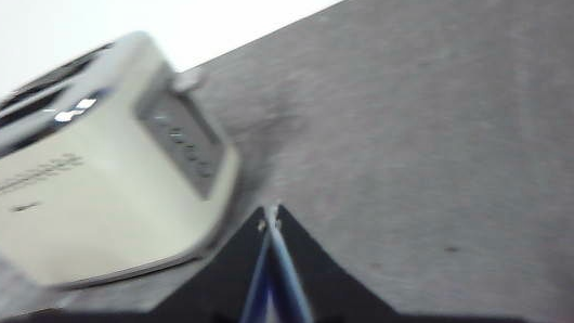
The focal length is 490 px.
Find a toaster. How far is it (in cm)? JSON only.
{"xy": [79, 179], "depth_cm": 38.5}
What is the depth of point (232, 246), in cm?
10.3
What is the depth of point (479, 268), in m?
0.301
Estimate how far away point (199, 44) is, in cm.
86.0
